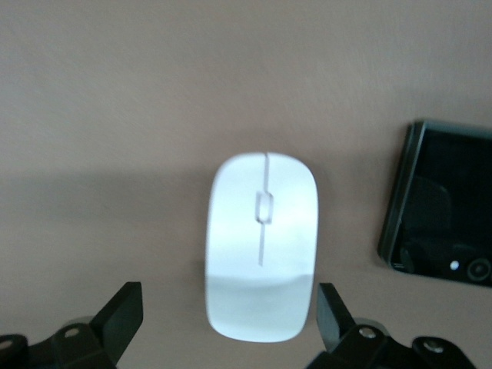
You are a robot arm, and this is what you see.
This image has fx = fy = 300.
Starting at the mouse and applying the offset to the phone twice, on which side of the phone do you land, left or right?
right
From the camera's angle, does the phone head right if it's pushed at the mouse?
no
